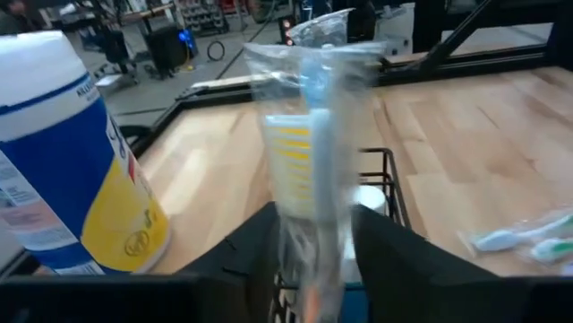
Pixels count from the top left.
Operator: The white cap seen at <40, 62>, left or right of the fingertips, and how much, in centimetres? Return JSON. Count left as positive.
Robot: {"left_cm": 17.4}
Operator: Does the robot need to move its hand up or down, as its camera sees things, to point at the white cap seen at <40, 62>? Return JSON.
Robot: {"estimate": "up"}
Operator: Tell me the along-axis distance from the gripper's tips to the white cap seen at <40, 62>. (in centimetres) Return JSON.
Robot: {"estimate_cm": 10.3}
